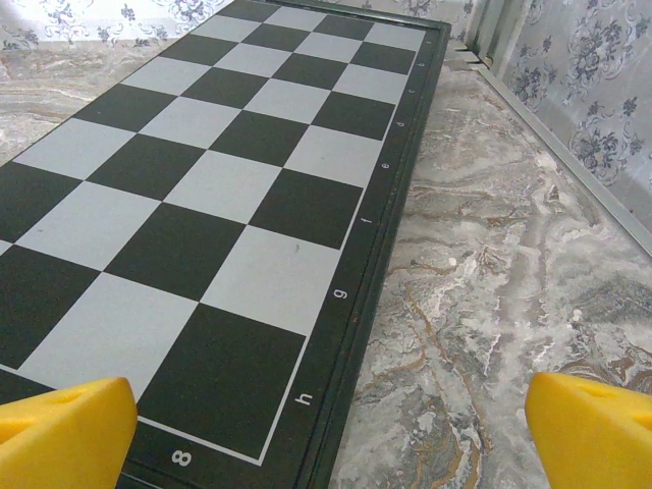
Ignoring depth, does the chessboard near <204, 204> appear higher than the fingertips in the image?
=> Yes
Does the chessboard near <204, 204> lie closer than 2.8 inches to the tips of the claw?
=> No
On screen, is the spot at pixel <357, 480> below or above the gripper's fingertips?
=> Below
